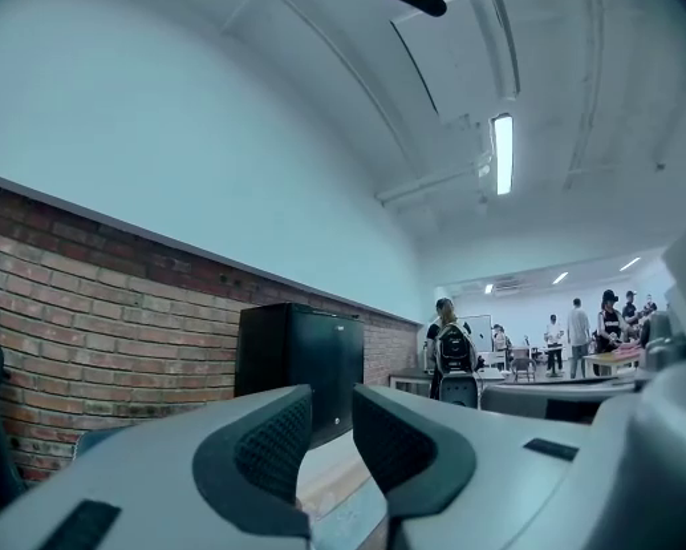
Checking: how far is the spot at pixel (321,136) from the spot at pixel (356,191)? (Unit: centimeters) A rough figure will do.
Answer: 62 cm
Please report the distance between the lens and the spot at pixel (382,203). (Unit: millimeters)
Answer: 2508 mm
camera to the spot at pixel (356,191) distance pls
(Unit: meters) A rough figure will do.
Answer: 1.94 m
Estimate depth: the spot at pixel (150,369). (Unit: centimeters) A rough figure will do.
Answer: 52 cm
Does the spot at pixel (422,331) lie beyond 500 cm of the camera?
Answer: No
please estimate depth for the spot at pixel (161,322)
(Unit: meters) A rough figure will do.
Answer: 0.60 m
